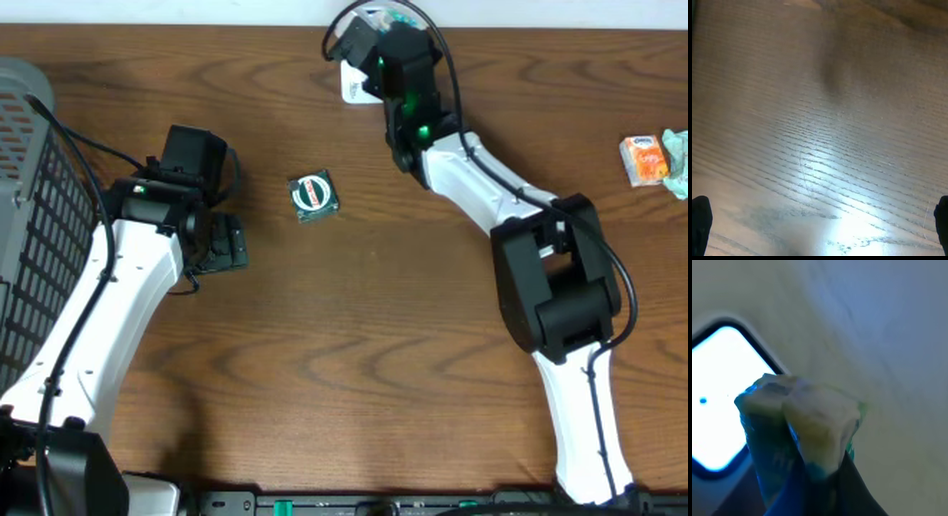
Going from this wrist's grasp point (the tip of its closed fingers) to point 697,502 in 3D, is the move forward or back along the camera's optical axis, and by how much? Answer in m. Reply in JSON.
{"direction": "forward", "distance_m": 0.021}

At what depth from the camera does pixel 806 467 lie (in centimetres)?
7.5

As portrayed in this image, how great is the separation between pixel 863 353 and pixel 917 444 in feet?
0.334

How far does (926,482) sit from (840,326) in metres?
0.183

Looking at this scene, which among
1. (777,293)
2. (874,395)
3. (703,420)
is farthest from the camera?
(874,395)

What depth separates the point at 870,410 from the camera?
205mm

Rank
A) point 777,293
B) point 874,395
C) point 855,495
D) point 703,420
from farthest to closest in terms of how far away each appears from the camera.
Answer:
1. point 874,395
2. point 777,293
3. point 703,420
4. point 855,495

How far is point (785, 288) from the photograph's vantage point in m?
0.165

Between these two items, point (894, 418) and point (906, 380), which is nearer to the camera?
point (906, 380)

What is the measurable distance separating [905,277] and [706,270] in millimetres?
146

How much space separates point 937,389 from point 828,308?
0.102 meters

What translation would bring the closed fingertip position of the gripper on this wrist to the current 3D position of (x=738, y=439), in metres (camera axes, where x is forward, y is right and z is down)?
(0.044, -0.048, -0.003)

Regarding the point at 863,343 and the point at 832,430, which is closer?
the point at 832,430

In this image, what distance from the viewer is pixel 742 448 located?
139mm

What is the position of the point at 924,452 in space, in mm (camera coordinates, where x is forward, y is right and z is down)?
(214, 97, 60)

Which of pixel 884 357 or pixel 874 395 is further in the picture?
pixel 874 395

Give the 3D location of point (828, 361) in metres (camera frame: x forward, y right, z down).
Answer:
(0.189, 0.007, -0.021)

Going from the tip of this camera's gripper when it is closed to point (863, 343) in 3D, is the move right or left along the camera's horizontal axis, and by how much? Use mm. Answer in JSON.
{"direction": "right", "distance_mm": 34}

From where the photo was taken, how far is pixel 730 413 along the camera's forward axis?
0.455ft

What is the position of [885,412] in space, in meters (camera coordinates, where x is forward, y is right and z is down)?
(0.201, 0.057, 0.021)

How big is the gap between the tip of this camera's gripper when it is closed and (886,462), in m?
0.163

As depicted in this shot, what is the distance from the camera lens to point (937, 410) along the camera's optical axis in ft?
0.607

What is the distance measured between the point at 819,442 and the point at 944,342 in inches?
4.85

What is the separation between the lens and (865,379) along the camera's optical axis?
0.619 feet

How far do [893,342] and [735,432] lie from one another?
12.1 centimetres

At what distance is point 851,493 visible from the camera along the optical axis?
0.061 meters

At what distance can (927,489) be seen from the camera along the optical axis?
0.796ft
